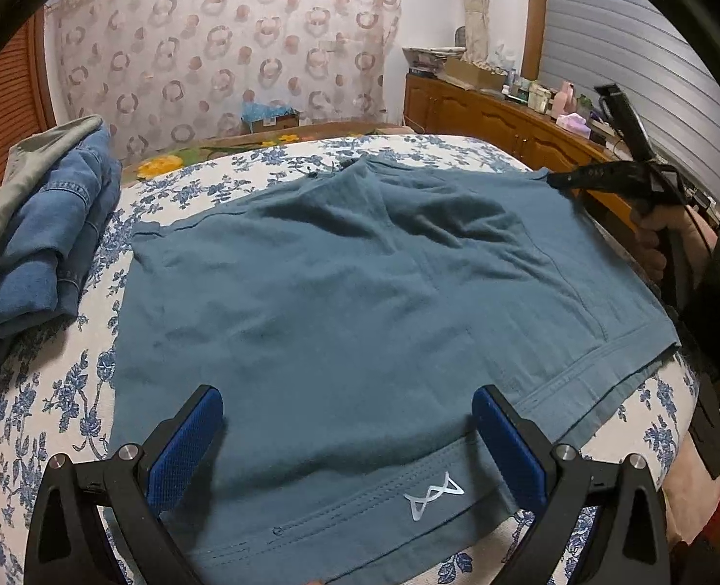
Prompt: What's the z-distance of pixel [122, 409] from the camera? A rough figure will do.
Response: 11cm

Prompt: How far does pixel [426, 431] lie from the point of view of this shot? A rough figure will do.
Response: 11cm

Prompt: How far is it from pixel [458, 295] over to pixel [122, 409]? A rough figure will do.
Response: 19cm

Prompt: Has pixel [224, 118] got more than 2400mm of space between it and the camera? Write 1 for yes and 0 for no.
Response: 0

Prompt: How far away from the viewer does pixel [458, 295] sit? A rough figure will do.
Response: 17cm

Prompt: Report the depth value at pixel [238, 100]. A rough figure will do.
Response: 146cm

